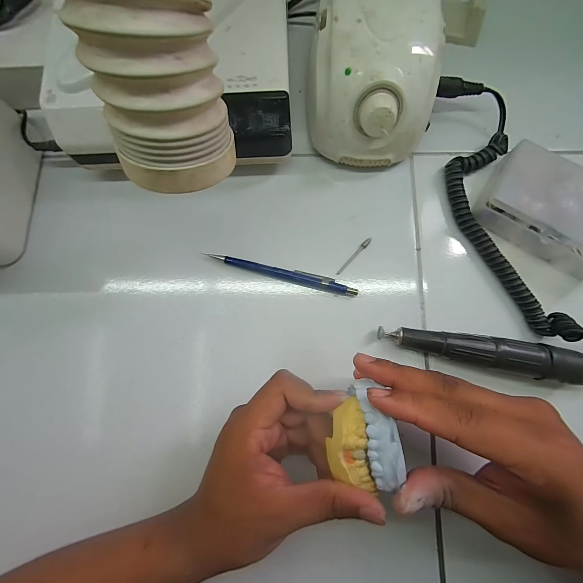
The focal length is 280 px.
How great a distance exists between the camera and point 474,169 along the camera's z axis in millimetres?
263

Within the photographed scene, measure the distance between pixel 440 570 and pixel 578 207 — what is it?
306 millimetres

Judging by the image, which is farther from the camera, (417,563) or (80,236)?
(80,236)

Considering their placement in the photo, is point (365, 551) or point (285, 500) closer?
point (285, 500)

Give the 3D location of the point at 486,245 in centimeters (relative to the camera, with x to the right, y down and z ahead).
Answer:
(17.3, -4.1, 25.2)

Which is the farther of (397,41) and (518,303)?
(518,303)

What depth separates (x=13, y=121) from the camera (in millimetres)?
247

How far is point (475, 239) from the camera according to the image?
0.256 m

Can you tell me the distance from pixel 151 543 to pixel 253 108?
30.3 centimetres

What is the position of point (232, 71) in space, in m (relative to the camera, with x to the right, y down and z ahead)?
(-0.045, -0.167, 0.215)

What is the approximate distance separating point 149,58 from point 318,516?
0.759 ft

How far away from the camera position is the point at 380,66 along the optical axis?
0.210 m

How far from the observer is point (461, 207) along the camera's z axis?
0.259 m

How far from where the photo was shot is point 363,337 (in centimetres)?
24.8

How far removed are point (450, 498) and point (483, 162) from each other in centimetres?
27.1

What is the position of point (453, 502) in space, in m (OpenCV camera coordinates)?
(0.086, 0.112, 0.151)

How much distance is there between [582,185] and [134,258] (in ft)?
1.583

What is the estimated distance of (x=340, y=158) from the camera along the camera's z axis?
26.1cm

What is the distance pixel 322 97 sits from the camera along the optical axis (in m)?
0.234

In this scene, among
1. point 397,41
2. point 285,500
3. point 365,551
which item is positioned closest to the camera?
point 285,500

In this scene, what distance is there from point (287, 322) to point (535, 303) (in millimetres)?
210

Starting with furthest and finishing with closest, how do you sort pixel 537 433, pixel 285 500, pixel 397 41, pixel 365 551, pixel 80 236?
pixel 80 236 → pixel 365 551 → pixel 397 41 → pixel 285 500 → pixel 537 433

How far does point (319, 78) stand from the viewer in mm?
233
